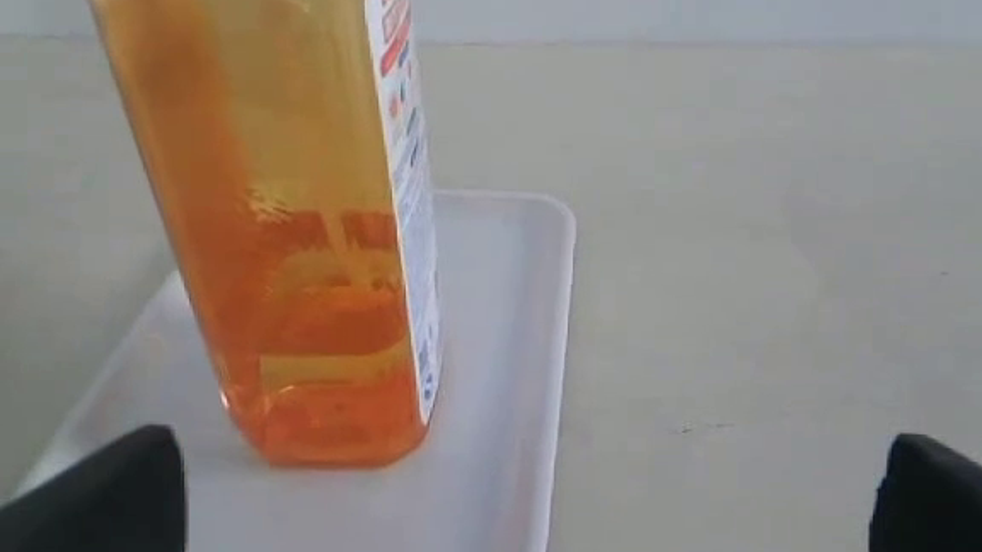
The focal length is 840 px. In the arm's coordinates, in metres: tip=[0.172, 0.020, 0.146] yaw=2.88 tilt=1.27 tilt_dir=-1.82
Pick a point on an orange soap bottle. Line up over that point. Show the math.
Orange soap bottle: pixel (292, 196)
Going straight down, the gripper lands: below the image
Error right in the image ≈ -0.076 m
Error up in the image ≈ 0.139 m
Image right, in the arm's axes = (cos(yaw), sin(yaw)) = (cos(2.88), sin(2.88)) = (-0.966, 0.259)
Image up, in the arm's axes = (-sin(yaw), cos(yaw)) = (-0.259, -0.966)
Move = error right × image right + error up × image up = -0.076 × (-0.966, 0.259) + 0.139 × (-0.259, -0.966) = (0.037, -0.154) m
Target = tip + move = (0.172, 0.020) + (0.037, -0.154) = (0.209, -0.134) m
Length of the move = √(0.037² + (-0.154)²) = 0.158 m
Lined up before the move (within 0.02 m)? 0.158 ≥ 0.02, so no
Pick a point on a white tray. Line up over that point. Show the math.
White tray: pixel (496, 402)
Going straight down, the gripper lands: below the image
Error right in the image ≈ -0.024 m
Error up in the image ≈ 0.170 m
Image right, in the arm's axes = (cos(yaw), sin(yaw)) = (cos(2.88), sin(2.88)) = (-0.966, 0.259)
Image up, in the arm's axes = (-sin(yaw), cos(yaw)) = (-0.259, -0.966)
Move = error right × image right + error up × image up = -0.024 × (-0.966, 0.259) + 0.170 × (-0.259, -0.966) = (-0.021, -0.170) m
Target = tip + move = (0.172, 0.020) + (-0.021, -0.170) = (0.151, -0.150) m
Length of the move = √((-0.021)² + (-0.170)²) = 0.171 m
Lined up before the move (within 0.02 m)? 0.171 ≥ 0.02, so no
